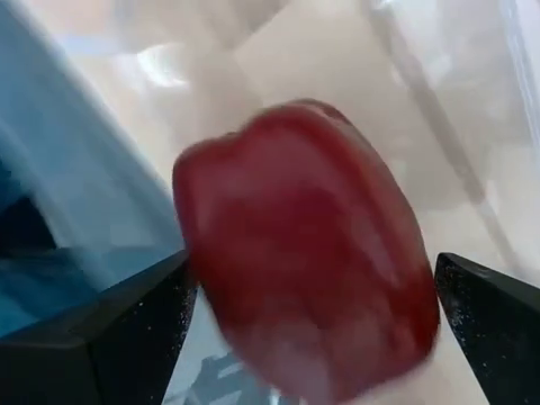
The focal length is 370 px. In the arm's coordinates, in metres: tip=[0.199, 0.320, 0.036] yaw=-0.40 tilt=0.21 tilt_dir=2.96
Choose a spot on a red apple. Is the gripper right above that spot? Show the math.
Red apple: at (304, 293)
Where the gripper would land: (321, 266)
Offset right in the picture ≈ -0.001 m
Offset up in the picture ≈ 0.003 m
Picture right, in the arm's axes = (cos(yaw), sin(yaw)) = (cos(-0.40), sin(-0.40)) = (0.921, -0.389)
Picture up, in the arm's axes = (-sin(yaw), cos(yaw)) = (0.389, 0.921)
Move = offset right · picture right + offset up · picture up = -0.001 · (0.921, -0.389) + 0.003 · (0.389, 0.921) = (0.000, 0.003) m
New position = tip + move = (0.199, 0.320) + (0.000, 0.003) = (0.199, 0.323) m
Length of the move = √(0.000² + 0.003²) = 0.003 m
Lined up (within 0.02 m)? 0.003 < 0.02, so yes
